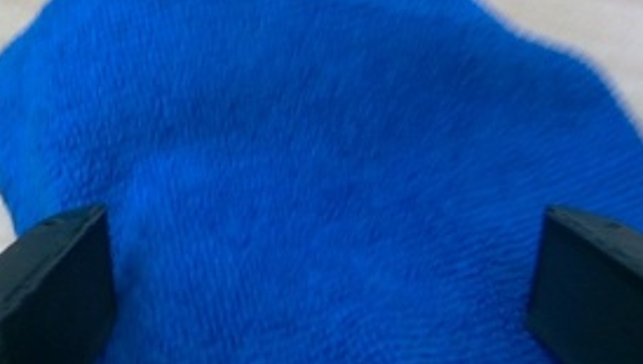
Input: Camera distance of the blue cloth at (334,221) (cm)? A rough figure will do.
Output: 11
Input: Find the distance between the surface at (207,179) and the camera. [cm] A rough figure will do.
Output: 11
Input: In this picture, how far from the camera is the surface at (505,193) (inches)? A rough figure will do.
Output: 5
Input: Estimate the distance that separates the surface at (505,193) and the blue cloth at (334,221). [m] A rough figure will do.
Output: 0.05
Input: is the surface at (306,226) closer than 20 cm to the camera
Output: Yes.
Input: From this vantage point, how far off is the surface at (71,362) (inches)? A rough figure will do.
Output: 3
